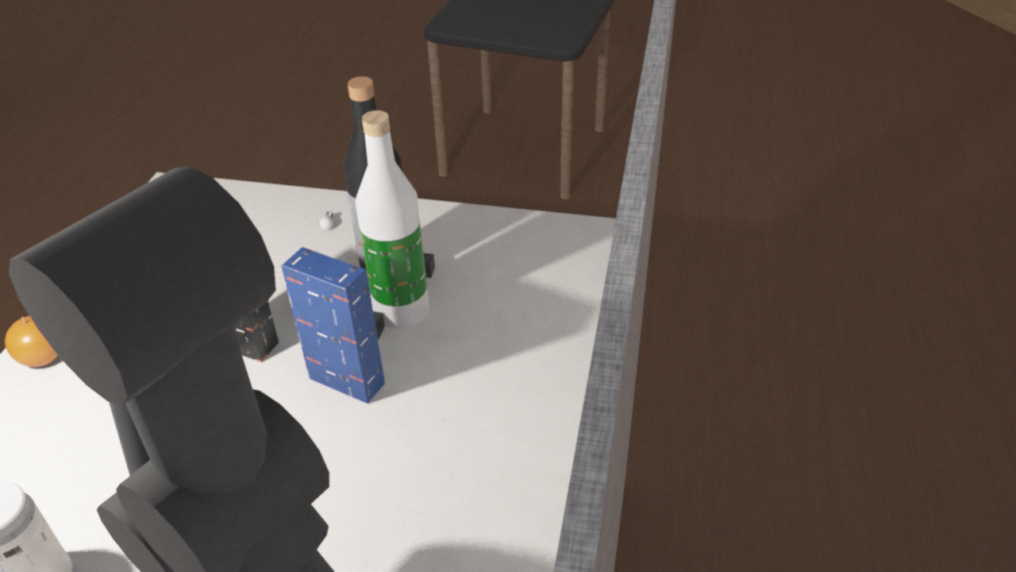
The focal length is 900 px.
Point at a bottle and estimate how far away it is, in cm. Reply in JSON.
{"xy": [390, 231], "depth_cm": 109.3}
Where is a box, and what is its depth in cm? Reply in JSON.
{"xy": [335, 322], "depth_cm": 102.7}
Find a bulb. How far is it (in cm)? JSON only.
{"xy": [327, 221], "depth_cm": 135.4}
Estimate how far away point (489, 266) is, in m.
1.294
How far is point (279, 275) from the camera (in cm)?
128.9
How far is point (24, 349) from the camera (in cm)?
112.2
